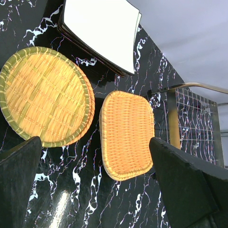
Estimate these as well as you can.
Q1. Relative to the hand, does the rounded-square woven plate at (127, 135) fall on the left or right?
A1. right

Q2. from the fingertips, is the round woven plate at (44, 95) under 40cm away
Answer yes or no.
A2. yes

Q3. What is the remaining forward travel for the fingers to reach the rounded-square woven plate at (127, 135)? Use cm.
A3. 18.3cm

